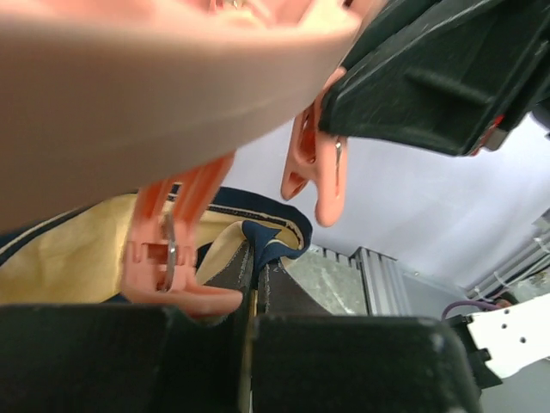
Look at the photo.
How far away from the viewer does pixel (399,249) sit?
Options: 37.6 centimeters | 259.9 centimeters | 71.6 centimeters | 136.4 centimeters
71.6 centimeters

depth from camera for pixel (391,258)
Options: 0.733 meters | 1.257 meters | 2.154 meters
0.733 meters

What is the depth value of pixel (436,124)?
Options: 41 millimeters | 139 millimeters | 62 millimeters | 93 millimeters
139 millimeters

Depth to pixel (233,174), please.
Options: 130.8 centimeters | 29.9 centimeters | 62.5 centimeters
62.5 centimeters

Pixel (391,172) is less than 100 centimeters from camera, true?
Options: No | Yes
Yes

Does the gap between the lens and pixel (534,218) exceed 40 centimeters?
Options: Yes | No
Yes

